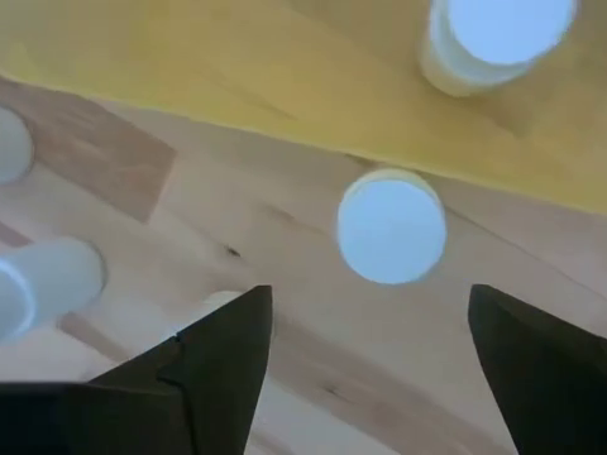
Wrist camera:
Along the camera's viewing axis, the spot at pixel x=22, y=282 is 7.6 in out.
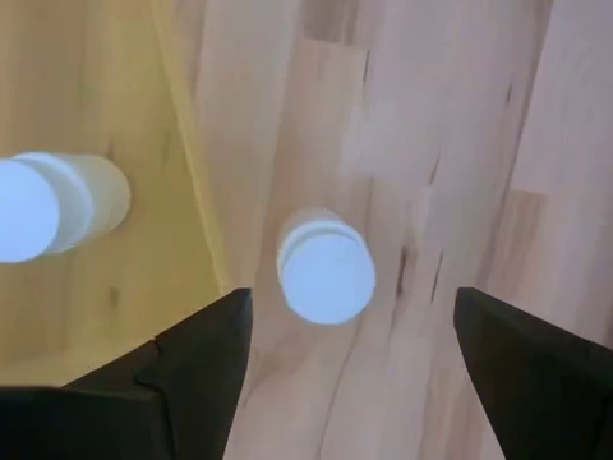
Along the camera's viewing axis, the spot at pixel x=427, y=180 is 8.8 in out.
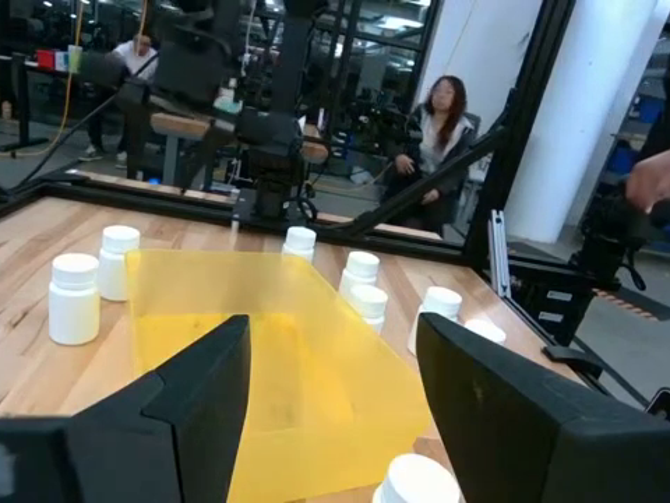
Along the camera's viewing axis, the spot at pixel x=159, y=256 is 16.4 in out.
